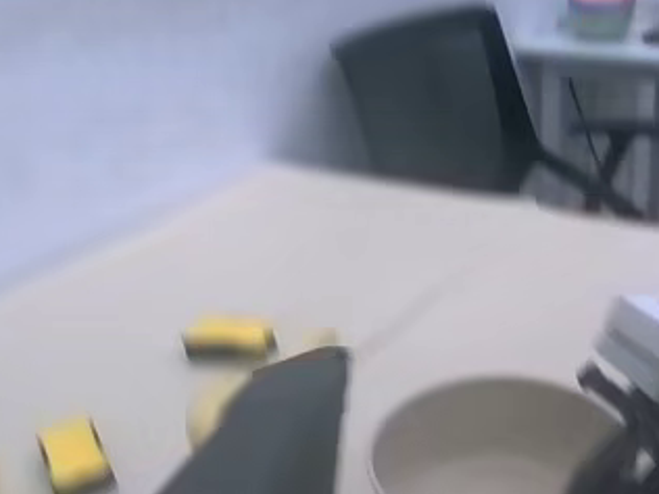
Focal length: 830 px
Could you estimate how far the spot at pixel (169, 378) is from the camera?
A) 318 millimetres B) 92 millimetres C) 171 millimetres D) 592 millimetres

D

The bowl @ (486, 492) is how far from the camera?
A) 202 millimetres B) 1769 millimetres C) 417 millimetres D) 858 millimetres

C

nearer the camera? the spot at pixel (217, 340) or the spot at pixel (609, 342)
A) the spot at pixel (609, 342) B) the spot at pixel (217, 340)

A

